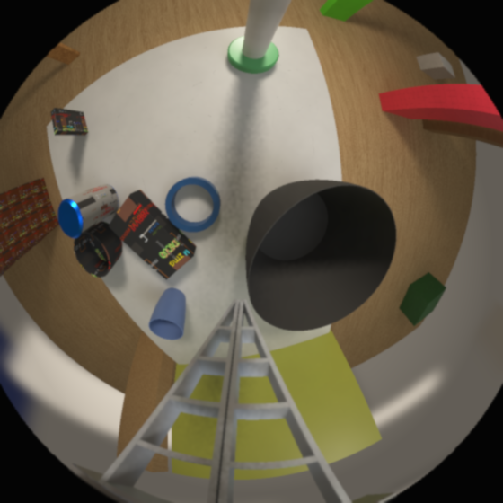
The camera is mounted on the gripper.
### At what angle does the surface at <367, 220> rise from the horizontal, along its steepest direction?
83°

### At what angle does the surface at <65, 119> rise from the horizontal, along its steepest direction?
90°

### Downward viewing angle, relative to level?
60°

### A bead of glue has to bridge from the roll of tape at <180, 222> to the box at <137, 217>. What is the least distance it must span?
0.01m

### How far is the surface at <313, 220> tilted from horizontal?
0°

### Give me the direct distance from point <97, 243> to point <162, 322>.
0.24m

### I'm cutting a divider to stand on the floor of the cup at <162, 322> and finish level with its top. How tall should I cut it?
0.10m

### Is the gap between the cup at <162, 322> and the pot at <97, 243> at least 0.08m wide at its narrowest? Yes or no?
yes

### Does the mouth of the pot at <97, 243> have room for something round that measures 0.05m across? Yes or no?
yes

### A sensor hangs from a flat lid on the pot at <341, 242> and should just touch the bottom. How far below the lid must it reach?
0.17m

